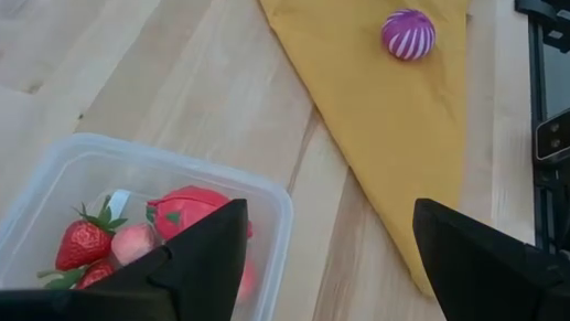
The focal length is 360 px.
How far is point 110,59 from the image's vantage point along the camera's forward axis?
0.341 m

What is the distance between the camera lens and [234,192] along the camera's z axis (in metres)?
0.262

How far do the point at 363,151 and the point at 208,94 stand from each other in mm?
153

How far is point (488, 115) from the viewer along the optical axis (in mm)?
370

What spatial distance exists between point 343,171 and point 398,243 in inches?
3.04

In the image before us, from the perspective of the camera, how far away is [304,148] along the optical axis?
1.068 feet

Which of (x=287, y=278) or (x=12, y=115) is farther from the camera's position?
(x=12, y=115)

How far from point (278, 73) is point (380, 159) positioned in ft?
0.434

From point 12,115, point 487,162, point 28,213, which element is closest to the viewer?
point 28,213

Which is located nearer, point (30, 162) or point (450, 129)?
point (30, 162)

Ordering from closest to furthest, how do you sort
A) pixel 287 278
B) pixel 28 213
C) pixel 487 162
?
pixel 28 213 < pixel 287 278 < pixel 487 162

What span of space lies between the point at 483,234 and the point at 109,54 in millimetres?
358

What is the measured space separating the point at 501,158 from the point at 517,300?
337 millimetres

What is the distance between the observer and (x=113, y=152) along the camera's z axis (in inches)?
10.16

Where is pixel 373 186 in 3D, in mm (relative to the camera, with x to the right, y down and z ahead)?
(76, 23, 304)

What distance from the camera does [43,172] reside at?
24.0 centimetres

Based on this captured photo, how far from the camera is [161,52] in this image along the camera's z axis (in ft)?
1.152

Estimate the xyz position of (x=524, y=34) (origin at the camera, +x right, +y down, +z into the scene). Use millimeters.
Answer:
(303, -159, 432)

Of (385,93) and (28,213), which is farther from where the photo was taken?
(385,93)

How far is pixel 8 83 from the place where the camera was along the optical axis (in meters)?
0.317

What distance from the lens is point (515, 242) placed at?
0.241ft

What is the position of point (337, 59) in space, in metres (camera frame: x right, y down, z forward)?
(0.055, -0.105, 0.366)

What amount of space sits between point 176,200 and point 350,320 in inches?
6.13
